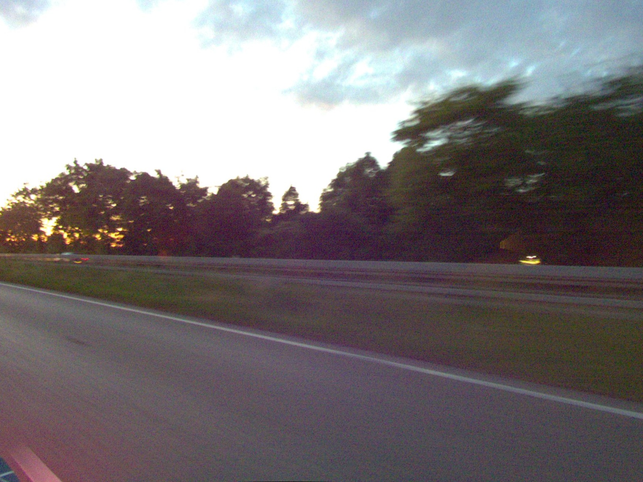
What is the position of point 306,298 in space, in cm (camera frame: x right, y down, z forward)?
(-33, 120, 860)

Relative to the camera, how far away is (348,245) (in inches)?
1141

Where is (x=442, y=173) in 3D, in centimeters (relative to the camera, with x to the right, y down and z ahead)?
(579, -314, 1979)

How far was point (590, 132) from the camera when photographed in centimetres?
1583

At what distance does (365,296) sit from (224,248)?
25.5m

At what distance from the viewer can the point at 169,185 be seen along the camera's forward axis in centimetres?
3628

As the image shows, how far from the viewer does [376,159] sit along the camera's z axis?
36566 millimetres

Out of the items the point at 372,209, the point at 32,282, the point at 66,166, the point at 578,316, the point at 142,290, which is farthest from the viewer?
the point at 66,166

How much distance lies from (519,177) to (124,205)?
104 ft

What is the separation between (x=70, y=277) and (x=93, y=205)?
28.8m

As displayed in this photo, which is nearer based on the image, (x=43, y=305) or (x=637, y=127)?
(x=43, y=305)

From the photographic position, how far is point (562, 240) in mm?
21271

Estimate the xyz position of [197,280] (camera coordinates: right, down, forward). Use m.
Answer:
(-3.26, 1.02, 10.33)

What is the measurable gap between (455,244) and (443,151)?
18.0ft

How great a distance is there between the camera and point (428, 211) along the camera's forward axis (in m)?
22.7

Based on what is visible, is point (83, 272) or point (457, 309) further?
point (83, 272)

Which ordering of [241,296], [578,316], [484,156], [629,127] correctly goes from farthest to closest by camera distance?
[484,156], [629,127], [241,296], [578,316]

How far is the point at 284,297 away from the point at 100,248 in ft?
141

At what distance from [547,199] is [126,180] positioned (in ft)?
127

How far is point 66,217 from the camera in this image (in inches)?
1679

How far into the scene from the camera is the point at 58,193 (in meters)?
44.1

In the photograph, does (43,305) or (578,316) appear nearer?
(578,316)

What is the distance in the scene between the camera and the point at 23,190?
53263mm
